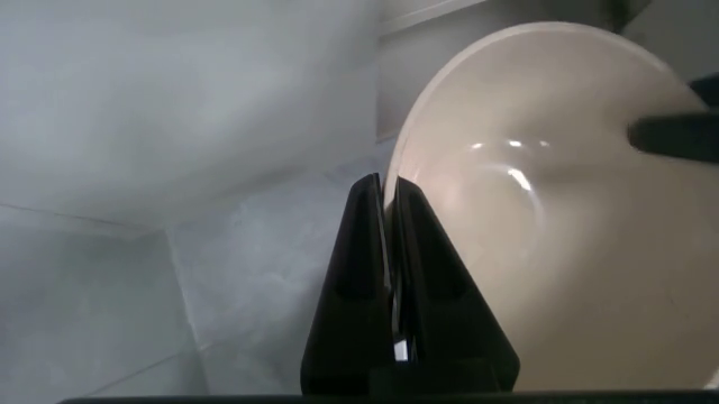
Give me the range from the camera to the grey stone-look floor tiles near (247, 269). Answer: 71.0 centimetres
Is the camera closer to the surface at (20, 275) than to the surface at (260, 64)? Answer: no
Out of the surface at (60, 259) and the surface at (135, 111), which is closer in? Answer: the surface at (135, 111)
what's the real distance the surface at (20, 275) to the grey stone-look floor tiles near (247, 269) Answer: 36.3 centimetres
